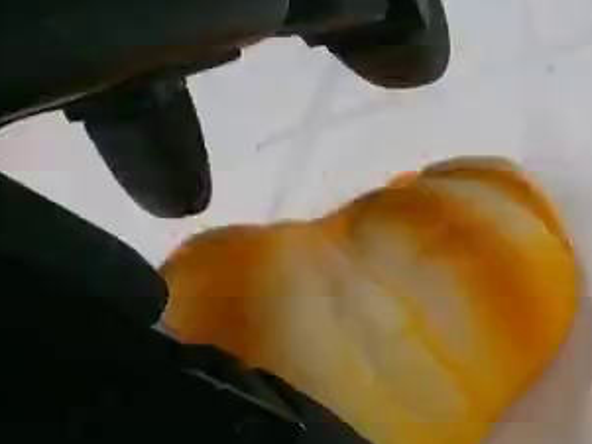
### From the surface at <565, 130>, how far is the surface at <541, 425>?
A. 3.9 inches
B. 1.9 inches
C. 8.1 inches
A.

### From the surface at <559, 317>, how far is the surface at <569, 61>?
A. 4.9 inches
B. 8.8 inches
A.

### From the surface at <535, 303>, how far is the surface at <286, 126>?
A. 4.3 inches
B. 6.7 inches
B.

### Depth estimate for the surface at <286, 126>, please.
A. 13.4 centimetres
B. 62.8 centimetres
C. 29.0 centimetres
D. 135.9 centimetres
C.

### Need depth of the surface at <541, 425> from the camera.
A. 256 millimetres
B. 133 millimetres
B.

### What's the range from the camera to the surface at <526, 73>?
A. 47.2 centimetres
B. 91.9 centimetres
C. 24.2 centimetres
C.

